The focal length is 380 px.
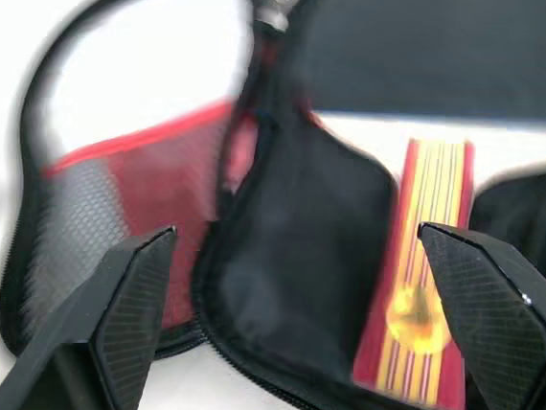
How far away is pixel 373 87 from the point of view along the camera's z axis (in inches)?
8.16

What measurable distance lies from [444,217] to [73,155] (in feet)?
0.677

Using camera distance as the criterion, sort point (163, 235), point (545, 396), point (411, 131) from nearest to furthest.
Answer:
point (545, 396) → point (163, 235) → point (411, 131)

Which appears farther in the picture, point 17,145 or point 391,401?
point 17,145

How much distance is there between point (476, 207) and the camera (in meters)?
0.165

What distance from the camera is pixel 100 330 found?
6.0 centimetres

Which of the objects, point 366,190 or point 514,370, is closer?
point 514,370

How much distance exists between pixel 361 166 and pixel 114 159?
137 mm

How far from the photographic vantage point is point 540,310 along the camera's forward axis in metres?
0.064

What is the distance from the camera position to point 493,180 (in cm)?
17.1

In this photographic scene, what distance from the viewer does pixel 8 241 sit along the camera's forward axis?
0.219 metres

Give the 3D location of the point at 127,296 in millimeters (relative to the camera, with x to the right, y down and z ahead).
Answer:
(-27, 17, 69)

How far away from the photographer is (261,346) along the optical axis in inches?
6.05

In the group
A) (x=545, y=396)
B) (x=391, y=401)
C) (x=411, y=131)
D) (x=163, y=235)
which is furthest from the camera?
(x=411, y=131)

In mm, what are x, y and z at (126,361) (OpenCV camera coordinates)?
(-27, 29, 69)

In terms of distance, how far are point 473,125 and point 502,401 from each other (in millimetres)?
147

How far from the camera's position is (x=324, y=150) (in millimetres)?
196

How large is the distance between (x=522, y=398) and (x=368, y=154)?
0.450 feet

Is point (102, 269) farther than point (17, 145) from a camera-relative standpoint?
No

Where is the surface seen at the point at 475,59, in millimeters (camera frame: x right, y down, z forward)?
(105, -75, 198)

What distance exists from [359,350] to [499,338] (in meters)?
0.074

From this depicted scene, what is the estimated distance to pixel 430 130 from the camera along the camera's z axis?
0.626 feet

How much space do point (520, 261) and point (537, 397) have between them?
0.080 ft
